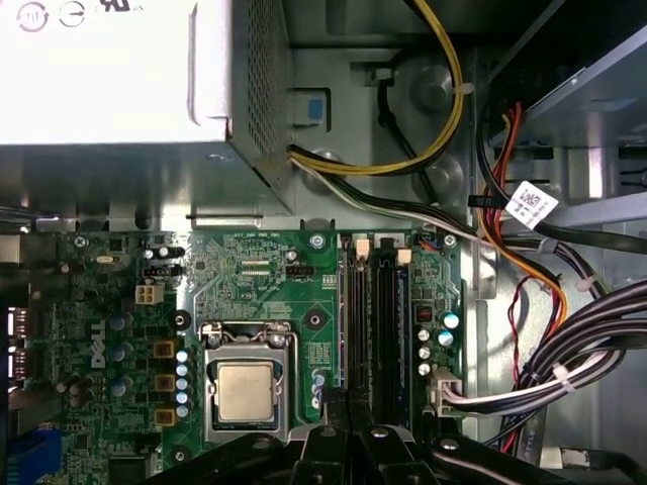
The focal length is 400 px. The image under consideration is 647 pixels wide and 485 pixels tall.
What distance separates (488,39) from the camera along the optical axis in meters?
0.218

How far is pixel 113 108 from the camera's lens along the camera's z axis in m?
0.081

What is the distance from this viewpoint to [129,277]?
0.727ft

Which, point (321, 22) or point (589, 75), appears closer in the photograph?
point (589, 75)

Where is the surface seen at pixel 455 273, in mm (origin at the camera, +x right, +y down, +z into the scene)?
(73, 15, 219)

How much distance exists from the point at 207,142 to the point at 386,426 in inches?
3.58

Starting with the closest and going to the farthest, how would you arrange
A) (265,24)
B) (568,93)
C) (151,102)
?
(151,102) → (265,24) → (568,93)

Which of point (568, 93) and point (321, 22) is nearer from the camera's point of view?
point (568, 93)

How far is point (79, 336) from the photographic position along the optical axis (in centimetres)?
22.1

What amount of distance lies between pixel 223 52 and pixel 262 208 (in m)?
0.117

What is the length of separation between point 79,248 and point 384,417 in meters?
0.191

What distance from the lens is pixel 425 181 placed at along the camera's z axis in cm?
22.7

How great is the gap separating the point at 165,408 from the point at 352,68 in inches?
8.57

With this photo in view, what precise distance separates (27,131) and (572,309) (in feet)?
0.877

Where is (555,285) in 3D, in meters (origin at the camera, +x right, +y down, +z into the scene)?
(0.119, 0.020, 0.202)

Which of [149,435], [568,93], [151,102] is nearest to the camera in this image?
[151,102]

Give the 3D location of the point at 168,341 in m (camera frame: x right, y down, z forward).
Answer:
(-0.081, 0.050, 0.213)

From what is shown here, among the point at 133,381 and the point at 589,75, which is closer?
the point at 589,75

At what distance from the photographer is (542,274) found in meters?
0.199

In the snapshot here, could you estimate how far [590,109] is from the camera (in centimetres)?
16.6

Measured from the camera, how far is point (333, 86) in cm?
23.3

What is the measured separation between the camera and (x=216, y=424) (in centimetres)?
21.5

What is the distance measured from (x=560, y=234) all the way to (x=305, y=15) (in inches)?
6.14
